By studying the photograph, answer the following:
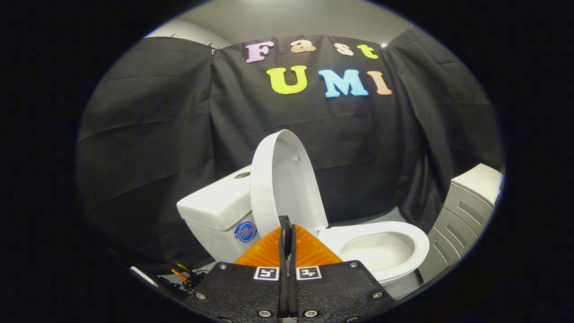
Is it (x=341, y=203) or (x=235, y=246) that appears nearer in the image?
(x=235, y=246)

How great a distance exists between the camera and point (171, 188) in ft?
2.14

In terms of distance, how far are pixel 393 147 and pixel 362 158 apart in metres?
0.30

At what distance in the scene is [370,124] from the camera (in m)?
0.92

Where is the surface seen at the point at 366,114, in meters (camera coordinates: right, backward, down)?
(0.535, -0.910, -0.443)

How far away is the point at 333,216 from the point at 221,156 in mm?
1001

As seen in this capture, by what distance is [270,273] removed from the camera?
0.06 meters

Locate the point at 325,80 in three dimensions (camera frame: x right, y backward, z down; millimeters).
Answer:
(235, -865, -716)

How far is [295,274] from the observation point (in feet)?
0.21

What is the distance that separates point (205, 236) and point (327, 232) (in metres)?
0.43

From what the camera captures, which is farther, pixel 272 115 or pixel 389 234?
pixel 272 115

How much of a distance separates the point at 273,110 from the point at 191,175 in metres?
0.74

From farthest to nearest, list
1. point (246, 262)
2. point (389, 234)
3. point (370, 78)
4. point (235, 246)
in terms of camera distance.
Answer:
point (370, 78) → point (389, 234) → point (235, 246) → point (246, 262)

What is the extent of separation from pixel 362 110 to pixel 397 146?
43.2 centimetres

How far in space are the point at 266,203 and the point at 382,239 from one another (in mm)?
531

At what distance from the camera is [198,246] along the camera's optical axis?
739mm

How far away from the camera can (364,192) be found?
1042mm

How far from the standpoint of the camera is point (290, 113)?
0.93 metres

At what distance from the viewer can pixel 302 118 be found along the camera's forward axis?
93.5 cm

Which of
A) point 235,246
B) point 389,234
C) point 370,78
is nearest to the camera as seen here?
point 235,246

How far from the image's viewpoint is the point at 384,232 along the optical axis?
41.8 cm

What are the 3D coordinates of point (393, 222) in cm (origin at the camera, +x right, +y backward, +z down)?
(39.8, -44.1, 25.1)

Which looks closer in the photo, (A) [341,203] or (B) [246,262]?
(B) [246,262]
